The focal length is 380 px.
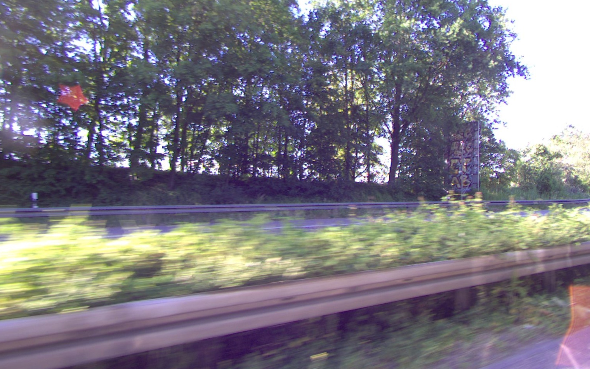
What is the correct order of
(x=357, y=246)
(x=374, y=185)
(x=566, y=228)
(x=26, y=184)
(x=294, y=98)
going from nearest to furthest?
(x=357, y=246), (x=566, y=228), (x=26, y=184), (x=294, y=98), (x=374, y=185)

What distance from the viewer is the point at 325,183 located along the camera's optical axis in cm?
2751

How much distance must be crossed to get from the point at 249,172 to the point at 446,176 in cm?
1690

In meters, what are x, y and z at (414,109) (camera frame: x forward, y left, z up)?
(32.30, -9.86, 5.98)

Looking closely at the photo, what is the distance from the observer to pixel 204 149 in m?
20.9

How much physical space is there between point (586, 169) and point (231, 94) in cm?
5453

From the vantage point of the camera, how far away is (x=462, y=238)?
4.19 m

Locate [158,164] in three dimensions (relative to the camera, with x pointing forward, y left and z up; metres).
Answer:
(18.97, 6.91, 0.99)

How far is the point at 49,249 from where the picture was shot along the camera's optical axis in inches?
365

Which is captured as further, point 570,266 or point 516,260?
point 570,266

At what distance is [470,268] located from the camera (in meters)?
4.21

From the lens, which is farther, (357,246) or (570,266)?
(570,266)

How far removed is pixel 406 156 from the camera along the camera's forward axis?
2831cm

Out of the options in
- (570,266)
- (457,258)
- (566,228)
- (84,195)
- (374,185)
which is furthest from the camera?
(374,185)

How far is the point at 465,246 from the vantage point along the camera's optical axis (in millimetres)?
4029

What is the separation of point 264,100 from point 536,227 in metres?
14.1

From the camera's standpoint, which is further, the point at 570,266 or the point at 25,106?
the point at 25,106

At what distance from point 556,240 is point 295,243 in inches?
142

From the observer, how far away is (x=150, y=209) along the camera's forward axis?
613 inches

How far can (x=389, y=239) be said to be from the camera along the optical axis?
12.8 feet

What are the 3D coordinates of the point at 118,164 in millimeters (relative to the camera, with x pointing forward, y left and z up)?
(20822, 9906, 1081)

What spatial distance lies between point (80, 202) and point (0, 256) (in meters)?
9.15

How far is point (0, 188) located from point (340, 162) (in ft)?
62.4
